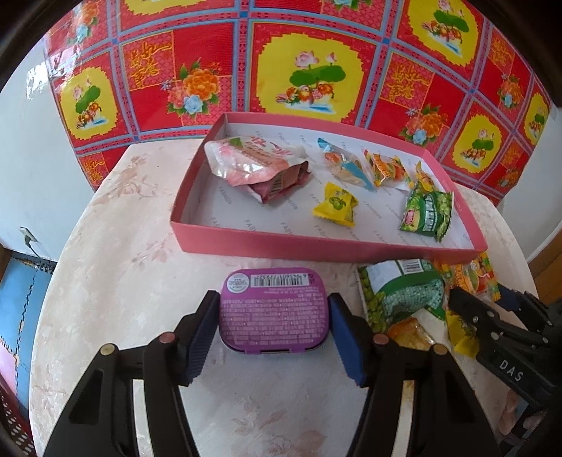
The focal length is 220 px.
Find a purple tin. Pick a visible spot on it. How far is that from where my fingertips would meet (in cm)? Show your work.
Where the fingertips would meet: pixel (271, 295), depth ≈ 13.1 cm
Purple tin: pixel (272, 310), depth ≈ 10.5 cm
Forward = object depth - fingertip depth = 10.5 - 13.1 = -2.6 cm
Right of the fingertips ≈ 0.0 cm
Down from the fingertips ≈ 0.1 cm
Total distance = √(forward² + right² + down²) = √((-2.6)² + 0.0² + 0.1²) = 2.6 cm
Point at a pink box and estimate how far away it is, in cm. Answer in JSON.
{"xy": [202, 191], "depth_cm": 17.3}
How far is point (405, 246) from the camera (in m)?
0.12
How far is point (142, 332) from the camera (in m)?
0.11
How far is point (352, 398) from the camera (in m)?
0.10
